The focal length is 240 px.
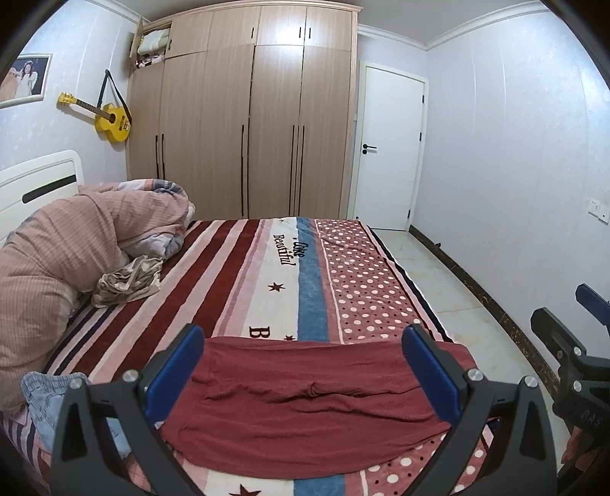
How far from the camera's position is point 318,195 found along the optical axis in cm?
200.5

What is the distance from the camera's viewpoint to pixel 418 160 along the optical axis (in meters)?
2.38

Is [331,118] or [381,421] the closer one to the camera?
[381,421]

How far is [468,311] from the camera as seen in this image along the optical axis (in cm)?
141.1

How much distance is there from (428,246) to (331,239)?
1.83 m

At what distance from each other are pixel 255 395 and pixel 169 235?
73.3cm

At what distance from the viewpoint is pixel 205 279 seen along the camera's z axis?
75.3 centimetres

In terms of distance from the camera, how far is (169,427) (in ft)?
0.92

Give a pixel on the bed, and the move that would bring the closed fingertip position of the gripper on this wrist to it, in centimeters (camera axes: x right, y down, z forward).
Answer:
(267, 274), offset (-12.5, 2.5, 66.4)

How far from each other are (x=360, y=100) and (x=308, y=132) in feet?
3.04

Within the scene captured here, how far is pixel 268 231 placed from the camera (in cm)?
114.4

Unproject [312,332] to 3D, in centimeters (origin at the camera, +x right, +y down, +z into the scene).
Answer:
(2.1, 18.6, 56.2)

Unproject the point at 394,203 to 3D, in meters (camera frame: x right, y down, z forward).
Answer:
(1.109, -0.657, 2.651)

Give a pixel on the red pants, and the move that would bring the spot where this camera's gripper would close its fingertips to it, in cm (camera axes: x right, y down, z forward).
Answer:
(305,404), offset (0.3, 23.6, 24.0)

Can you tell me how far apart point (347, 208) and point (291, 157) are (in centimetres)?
98.4

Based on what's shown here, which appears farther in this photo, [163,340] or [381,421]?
[163,340]

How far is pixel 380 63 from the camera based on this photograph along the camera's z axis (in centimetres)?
181.9

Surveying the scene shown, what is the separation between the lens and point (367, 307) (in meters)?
0.65

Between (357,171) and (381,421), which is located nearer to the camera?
(381,421)
